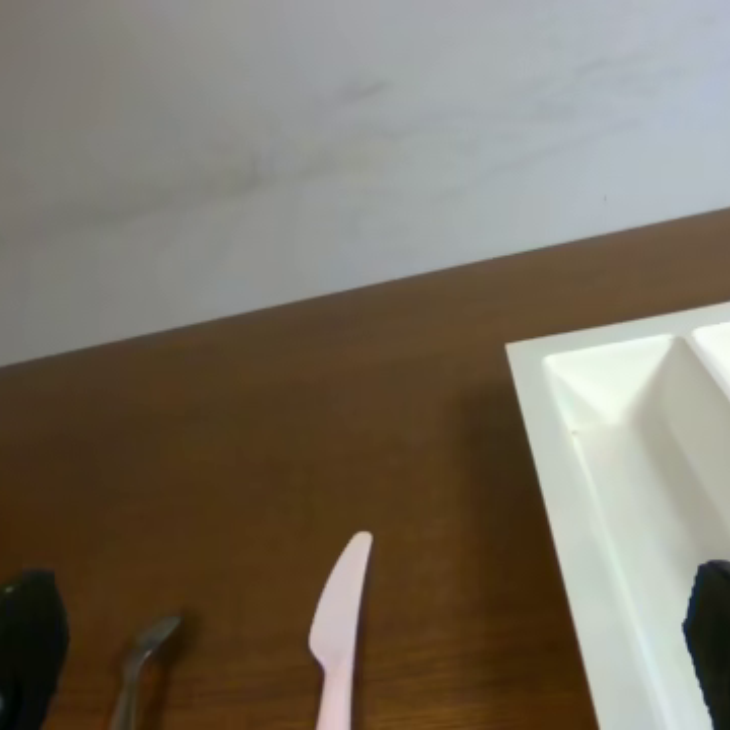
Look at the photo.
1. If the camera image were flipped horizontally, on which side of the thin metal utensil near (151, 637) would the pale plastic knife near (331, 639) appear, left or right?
left
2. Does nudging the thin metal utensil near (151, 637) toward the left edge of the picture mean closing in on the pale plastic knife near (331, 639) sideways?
no
